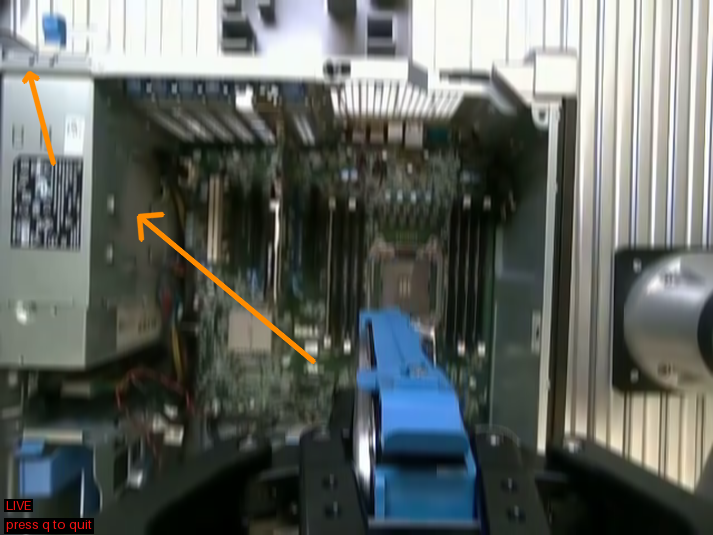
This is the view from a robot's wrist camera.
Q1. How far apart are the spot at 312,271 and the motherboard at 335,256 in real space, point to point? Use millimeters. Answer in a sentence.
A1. The estimated distance from the motherboard at 335,256 to the spot at 312,271 is 29 millimetres.

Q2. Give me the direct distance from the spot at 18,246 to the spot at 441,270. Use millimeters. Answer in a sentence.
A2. The real-world distance between the spot at 18,246 and the spot at 441,270 is approximately 362 millimetres.

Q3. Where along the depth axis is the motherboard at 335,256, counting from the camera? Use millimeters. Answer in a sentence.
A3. From where the picture was taken, the motherboard at 335,256 is about 455 millimetres away.

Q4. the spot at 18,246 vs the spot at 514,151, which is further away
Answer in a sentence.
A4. Of the spot at 18,246 and the spot at 514,151, the more distant from the viewpoint is the spot at 514,151.

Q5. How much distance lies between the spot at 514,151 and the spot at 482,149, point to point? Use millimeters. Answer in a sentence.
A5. The distance separating the spot at 514,151 and the spot at 482,149 is roughly 58 millimetres.

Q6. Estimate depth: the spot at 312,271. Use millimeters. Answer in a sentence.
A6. The z-distance from the camera to the spot at 312,271 is 457 millimetres.

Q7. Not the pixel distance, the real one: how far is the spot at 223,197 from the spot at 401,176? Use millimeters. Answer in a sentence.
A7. The actual distance between the spot at 223,197 and the spot at 401,176 is close to 186 millimetres.

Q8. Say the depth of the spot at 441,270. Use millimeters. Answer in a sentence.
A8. In this image, the depth of the spot at 441,270 is roughly 456 millimetres.

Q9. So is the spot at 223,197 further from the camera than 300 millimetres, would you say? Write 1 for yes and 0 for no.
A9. 1

